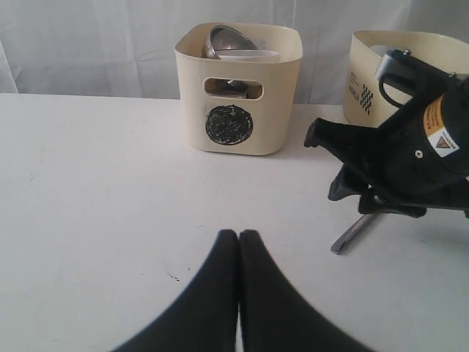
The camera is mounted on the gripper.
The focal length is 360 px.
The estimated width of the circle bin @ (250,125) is 6.9 inches.
